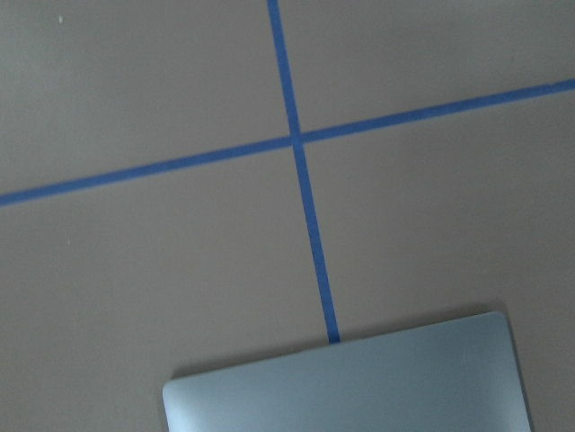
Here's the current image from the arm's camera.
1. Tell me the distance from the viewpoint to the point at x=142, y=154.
0.388 meters.
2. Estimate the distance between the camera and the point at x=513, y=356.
0.362 meters.
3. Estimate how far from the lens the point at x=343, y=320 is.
0.377 meters.
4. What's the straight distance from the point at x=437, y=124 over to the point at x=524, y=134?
0.079 meters.
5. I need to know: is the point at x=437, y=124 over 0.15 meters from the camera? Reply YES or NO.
YES.
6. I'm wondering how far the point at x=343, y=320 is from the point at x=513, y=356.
0.149 meters.
